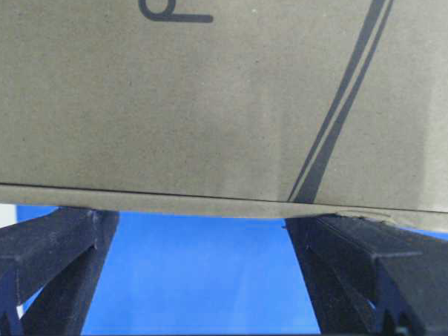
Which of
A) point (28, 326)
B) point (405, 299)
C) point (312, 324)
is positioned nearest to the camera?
point (405, 299)

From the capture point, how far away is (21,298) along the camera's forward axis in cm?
9.3

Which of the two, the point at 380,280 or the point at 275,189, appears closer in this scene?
the point at 380,280

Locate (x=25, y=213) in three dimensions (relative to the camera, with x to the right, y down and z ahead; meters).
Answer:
(-0.134, 0.031, 0.316)

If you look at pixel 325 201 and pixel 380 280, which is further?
pixel 325 201

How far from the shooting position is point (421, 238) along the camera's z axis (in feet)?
0.345

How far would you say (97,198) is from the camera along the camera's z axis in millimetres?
135

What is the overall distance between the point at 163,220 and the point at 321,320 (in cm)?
20.1

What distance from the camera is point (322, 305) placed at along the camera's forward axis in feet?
0.425

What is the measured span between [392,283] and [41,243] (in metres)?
0.075

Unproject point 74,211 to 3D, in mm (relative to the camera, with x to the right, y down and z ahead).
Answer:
(-41, 12, 129)

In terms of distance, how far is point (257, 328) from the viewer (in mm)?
316

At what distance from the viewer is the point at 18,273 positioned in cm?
9.2

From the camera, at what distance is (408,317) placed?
87mm

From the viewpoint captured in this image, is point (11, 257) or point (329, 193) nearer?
point (11, 257)

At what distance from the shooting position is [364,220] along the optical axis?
120mm

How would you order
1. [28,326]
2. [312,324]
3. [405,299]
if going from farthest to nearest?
[312,324]
[28,326]
[405,299]

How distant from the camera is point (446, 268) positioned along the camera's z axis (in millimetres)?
92

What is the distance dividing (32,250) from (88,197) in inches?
1.37

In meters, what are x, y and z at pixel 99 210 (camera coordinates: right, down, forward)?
(-0.037, 0.013, 0.139)

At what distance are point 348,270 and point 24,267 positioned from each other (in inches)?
2.75
